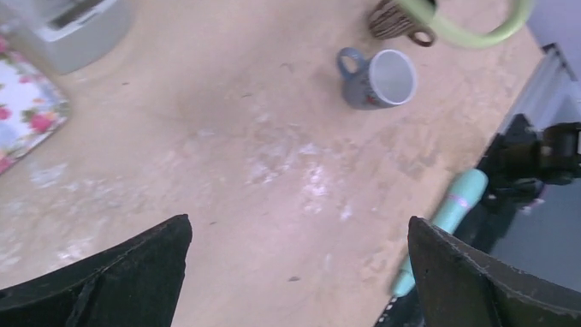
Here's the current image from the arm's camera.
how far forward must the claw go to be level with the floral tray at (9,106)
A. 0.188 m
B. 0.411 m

A.

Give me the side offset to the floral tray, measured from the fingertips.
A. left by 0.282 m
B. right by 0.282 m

A.

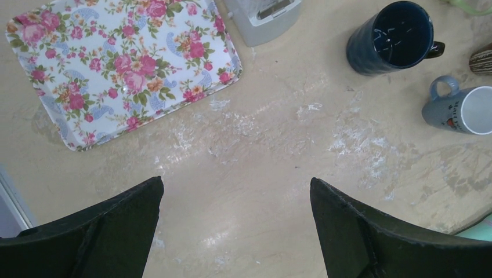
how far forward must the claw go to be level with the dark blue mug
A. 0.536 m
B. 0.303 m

B.

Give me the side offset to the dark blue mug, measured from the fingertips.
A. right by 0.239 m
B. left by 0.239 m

A.

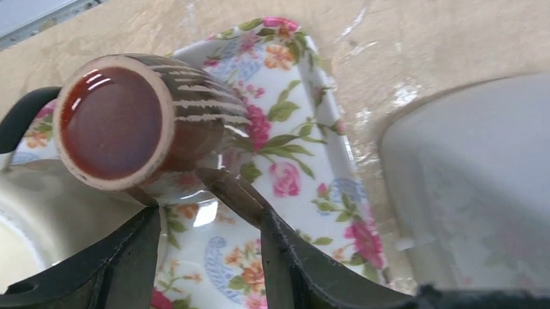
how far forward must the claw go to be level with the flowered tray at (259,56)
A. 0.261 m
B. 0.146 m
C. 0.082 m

C.

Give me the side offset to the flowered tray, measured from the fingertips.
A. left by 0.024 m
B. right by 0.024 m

B.

